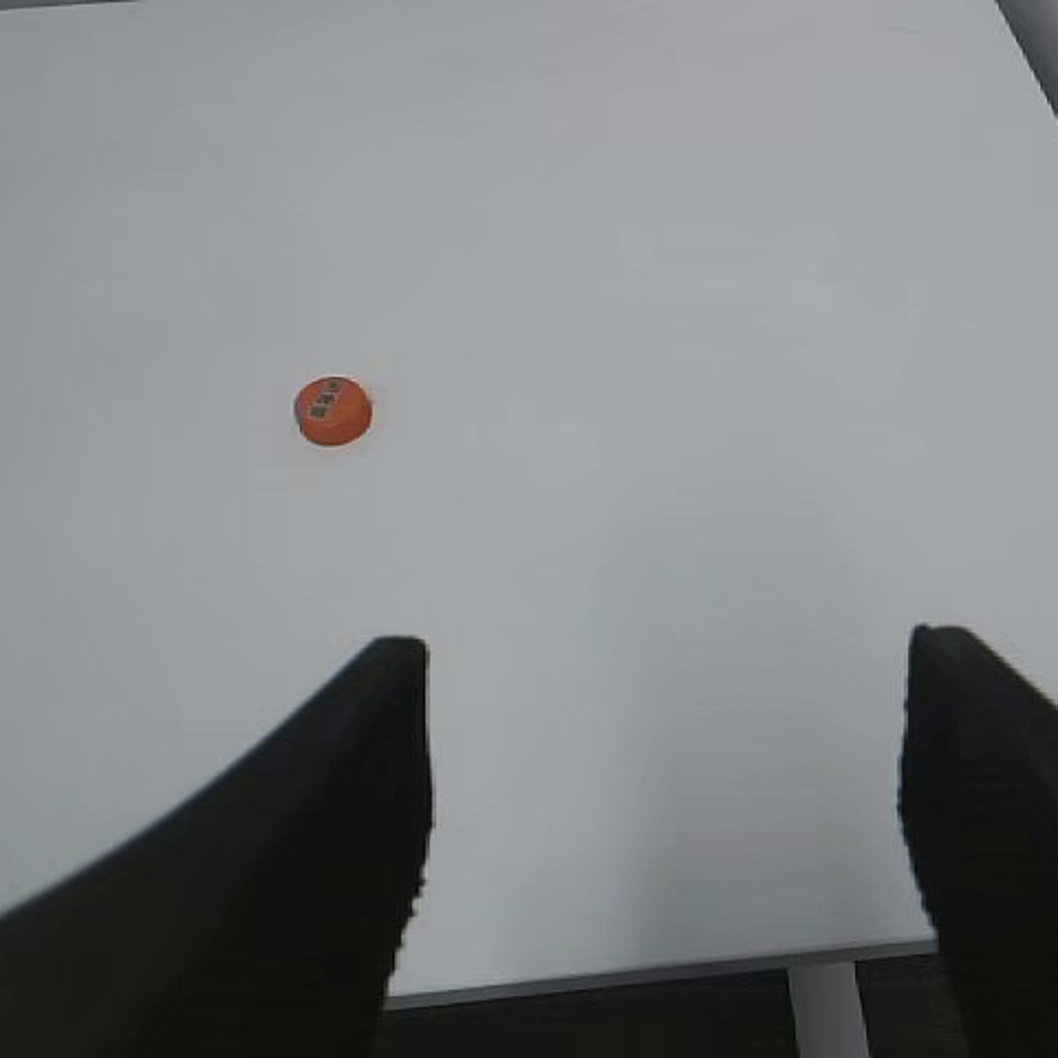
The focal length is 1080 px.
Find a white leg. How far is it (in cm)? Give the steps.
Position in the image: (821, 1003)
Endpoints: (793, 1017), (861, 1008)
Size in pixels = sqrt((861 - 793)**2 + (1017 - 1008)**2) = 69 px
Actual size ~ 2.4 cm
Distance = focal length * actual size / size in pixels = 1080 * 2.4 / 69 = 37.6 cm
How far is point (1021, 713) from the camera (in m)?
0.097
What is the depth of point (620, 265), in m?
0.533
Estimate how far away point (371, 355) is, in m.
0.495
